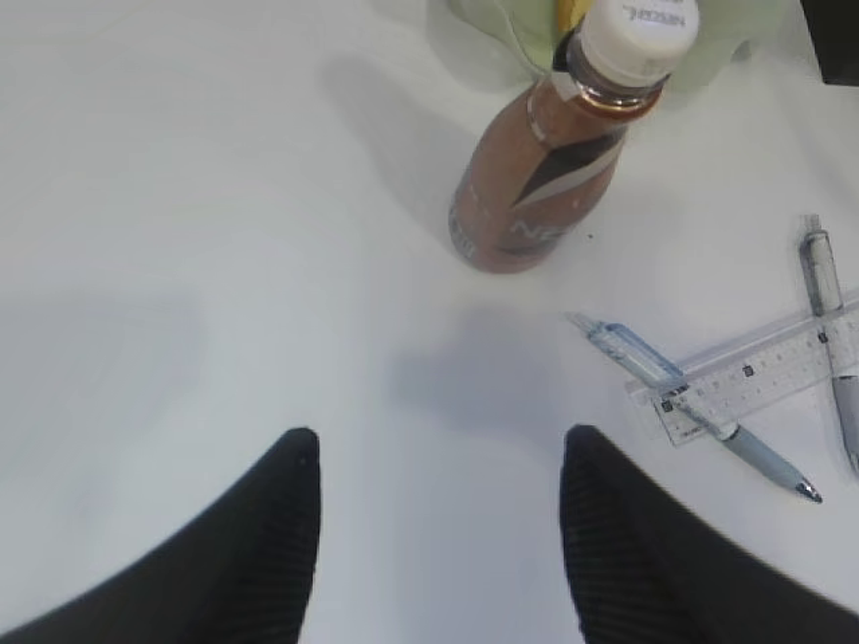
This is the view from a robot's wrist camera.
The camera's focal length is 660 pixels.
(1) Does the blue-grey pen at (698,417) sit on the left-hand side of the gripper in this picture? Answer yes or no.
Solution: No
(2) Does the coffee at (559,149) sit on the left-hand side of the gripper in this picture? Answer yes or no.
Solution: No
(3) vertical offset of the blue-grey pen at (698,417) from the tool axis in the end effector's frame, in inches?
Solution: 3.9in down
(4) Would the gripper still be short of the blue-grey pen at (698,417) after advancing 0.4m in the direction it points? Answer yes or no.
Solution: No
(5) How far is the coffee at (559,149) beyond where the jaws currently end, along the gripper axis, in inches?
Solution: 5.6in
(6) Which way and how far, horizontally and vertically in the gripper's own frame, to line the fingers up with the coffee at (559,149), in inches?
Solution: 1.7in right, then 1.5in up
